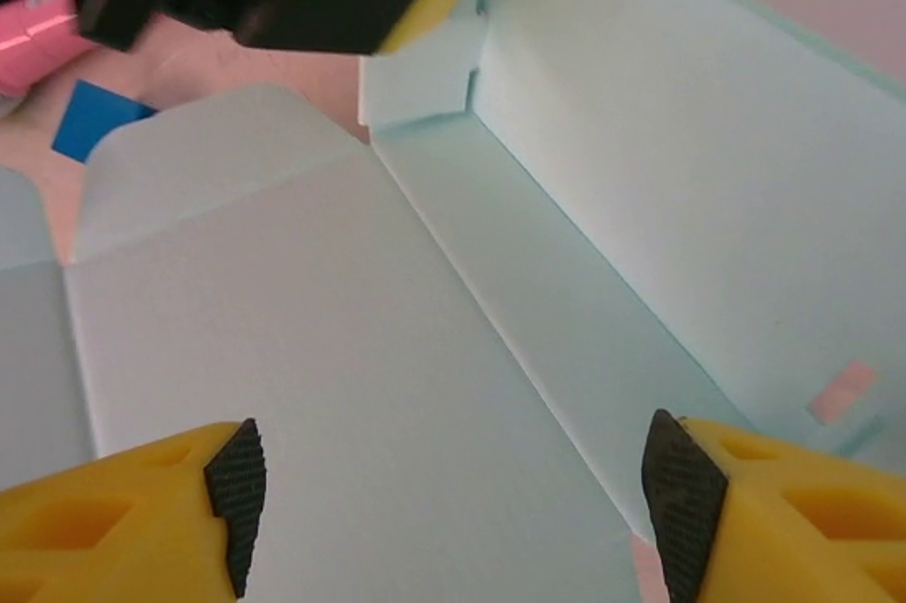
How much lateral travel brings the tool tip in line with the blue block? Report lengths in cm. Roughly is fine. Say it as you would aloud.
left by fourteen centimetres

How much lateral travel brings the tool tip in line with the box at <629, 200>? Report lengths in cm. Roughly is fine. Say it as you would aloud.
right by five centimetres

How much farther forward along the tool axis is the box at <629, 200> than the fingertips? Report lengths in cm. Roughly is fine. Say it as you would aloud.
nine centimetres

